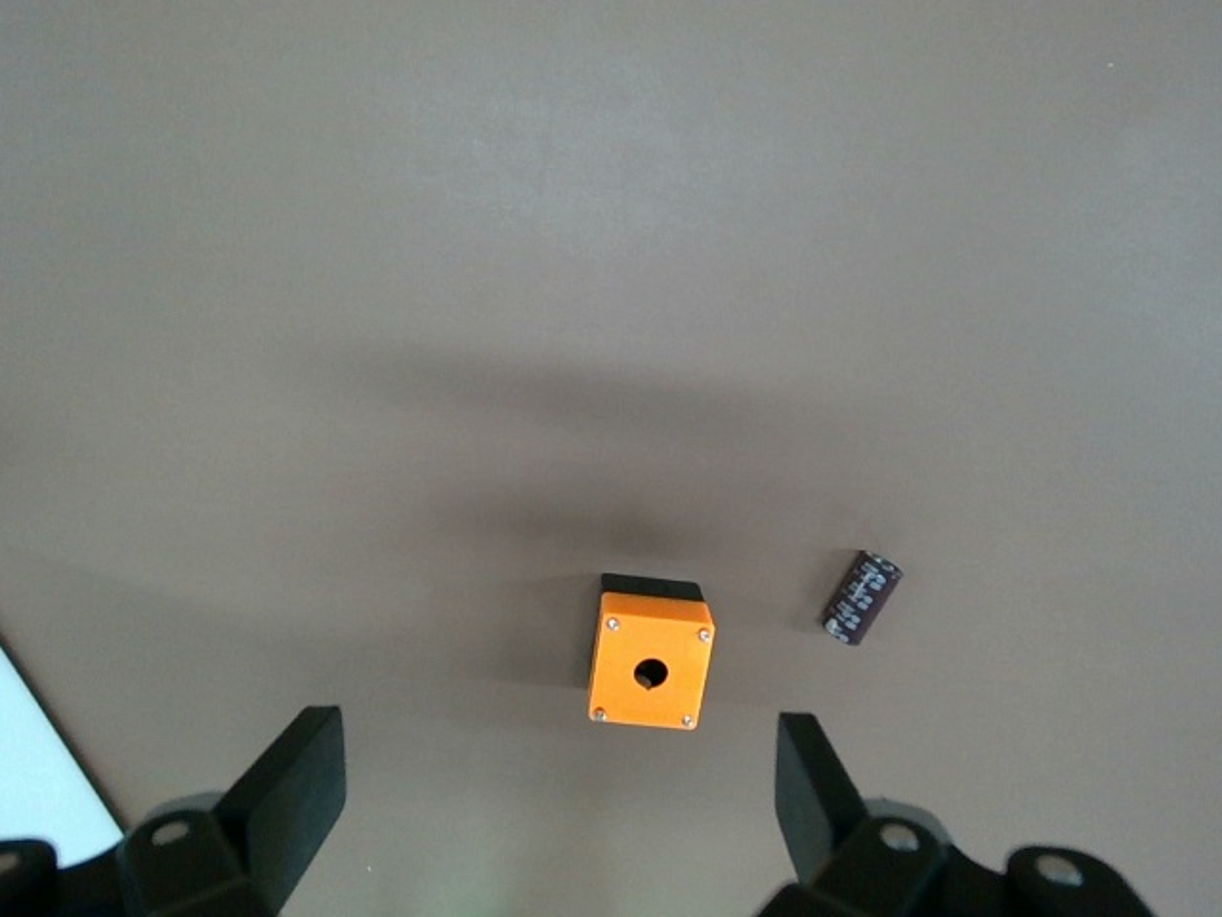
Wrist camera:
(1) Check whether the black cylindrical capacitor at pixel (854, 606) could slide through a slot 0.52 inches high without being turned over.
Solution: No.
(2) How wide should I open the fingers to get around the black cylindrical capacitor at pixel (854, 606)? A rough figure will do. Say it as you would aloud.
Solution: One inch.
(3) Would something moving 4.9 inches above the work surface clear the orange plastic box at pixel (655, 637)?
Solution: Yes.
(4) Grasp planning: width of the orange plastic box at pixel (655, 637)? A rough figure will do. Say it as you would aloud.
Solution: Three inches.
